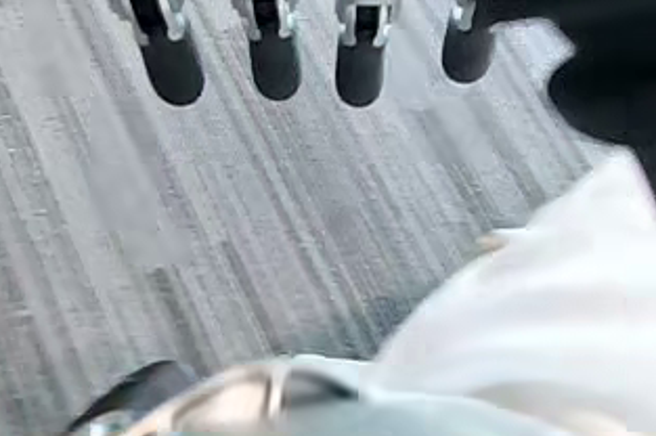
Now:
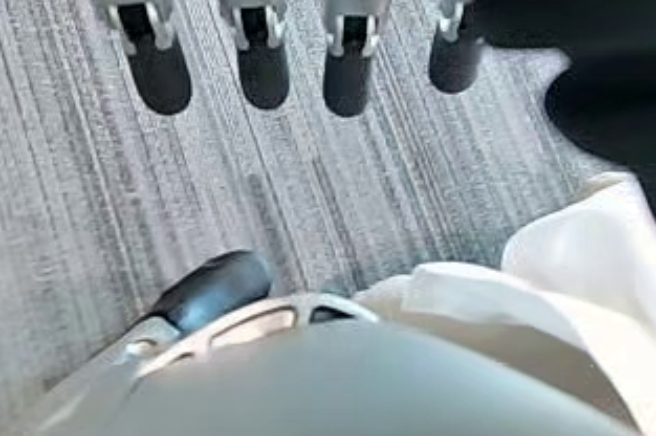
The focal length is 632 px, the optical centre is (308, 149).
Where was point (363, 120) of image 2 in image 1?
[273, 194]
